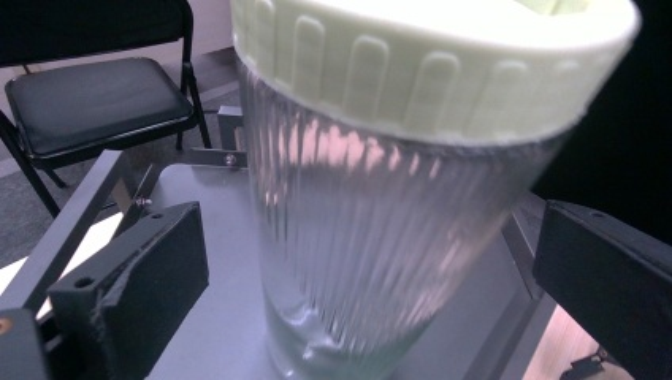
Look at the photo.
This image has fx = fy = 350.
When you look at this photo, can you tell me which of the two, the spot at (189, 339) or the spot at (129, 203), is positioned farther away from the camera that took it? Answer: spot at (129, 203)
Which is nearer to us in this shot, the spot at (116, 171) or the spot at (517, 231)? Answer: spot at (116, 171)
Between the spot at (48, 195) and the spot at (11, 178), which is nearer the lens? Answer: spot at (48, 195)
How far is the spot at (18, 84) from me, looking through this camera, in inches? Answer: 35.5
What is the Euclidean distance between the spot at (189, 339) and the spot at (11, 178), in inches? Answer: 56.8
